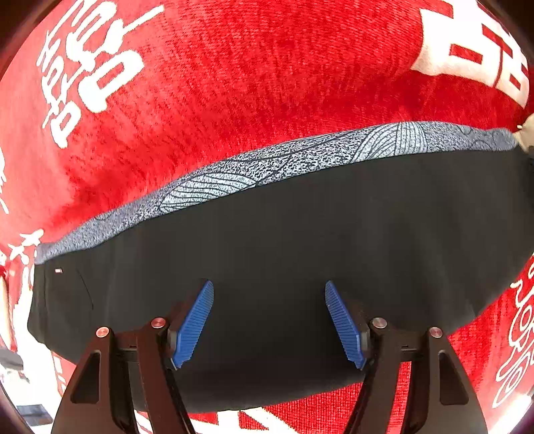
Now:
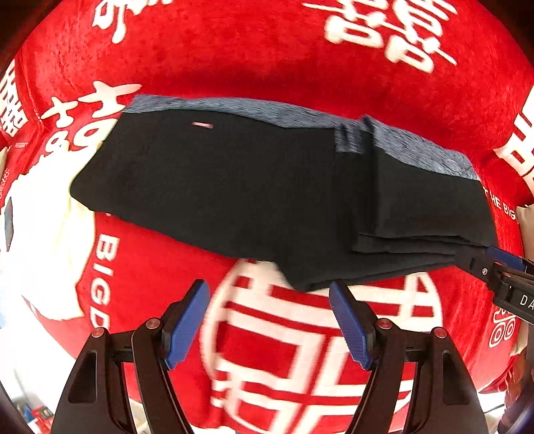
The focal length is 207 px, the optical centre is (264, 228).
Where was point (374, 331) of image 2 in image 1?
on the gripper
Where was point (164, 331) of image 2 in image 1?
on the gripper
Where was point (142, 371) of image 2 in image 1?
on the gripper
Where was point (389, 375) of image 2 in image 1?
on the gripper
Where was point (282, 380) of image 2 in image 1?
out of view
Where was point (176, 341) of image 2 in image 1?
on the gripper
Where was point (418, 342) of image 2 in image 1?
on the gripper
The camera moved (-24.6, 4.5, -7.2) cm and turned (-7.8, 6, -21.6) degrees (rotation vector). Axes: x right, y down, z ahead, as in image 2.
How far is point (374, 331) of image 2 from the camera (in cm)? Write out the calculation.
Match in image 1: it moves with the camera, so can't triangulate
Depth ≈ 6.5 cm
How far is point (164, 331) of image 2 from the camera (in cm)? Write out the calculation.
Match in image 1: it moves with the camera, so can't triangulate
Depth ≈ 6.6 cm
